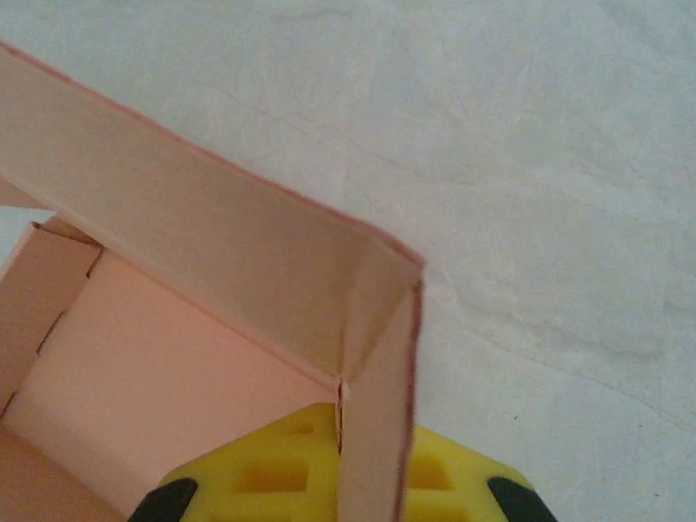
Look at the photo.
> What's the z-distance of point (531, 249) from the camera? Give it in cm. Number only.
21
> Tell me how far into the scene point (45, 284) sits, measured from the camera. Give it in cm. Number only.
20
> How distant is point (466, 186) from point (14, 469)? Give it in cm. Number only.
24
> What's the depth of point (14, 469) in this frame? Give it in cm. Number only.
20
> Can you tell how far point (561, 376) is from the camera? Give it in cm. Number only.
21
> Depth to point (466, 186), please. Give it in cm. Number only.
22
